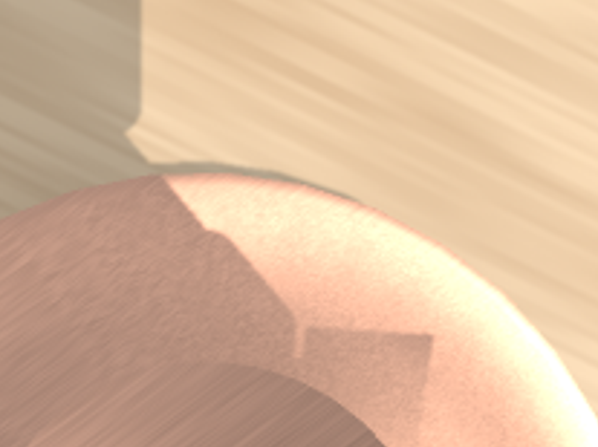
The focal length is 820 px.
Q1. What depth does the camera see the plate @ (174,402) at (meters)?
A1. 0.196

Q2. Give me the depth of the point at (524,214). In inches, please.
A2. 8.2

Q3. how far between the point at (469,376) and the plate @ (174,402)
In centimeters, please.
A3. 7.0

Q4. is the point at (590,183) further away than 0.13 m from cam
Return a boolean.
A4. True

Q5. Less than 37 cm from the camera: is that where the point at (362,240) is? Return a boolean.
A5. True

